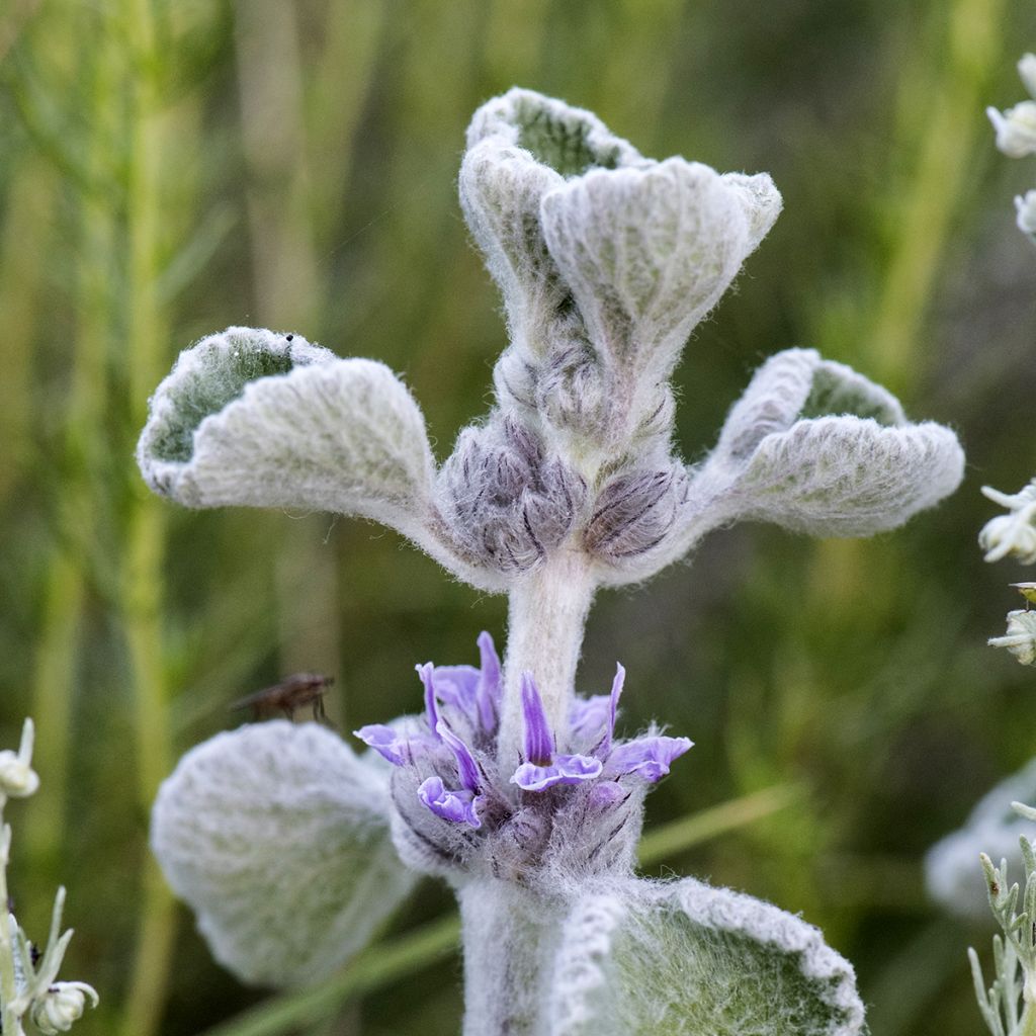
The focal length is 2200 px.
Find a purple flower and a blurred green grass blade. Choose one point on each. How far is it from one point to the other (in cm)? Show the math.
Purple flower: pixel (542, 754), depth: about 12.0 cm
Blurred green grass blade: pixel (714, 822), depth: about 16.5 cm
Offset across the image: about 1.7 cm
Depth offset = 16.5 - 12.0 = 4.5 cm
Distance = sqrt(offset across the image^2 + depth offset^2) = sqrt(1.7^2 + 4.5^2) = 4.8 cm
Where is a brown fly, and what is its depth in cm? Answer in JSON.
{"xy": [289, 696], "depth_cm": 14.6}
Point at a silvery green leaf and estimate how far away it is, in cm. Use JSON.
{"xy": [807, 464], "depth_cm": 12.3}
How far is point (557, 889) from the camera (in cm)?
12.0
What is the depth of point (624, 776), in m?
0.12
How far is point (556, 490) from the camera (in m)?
0.12
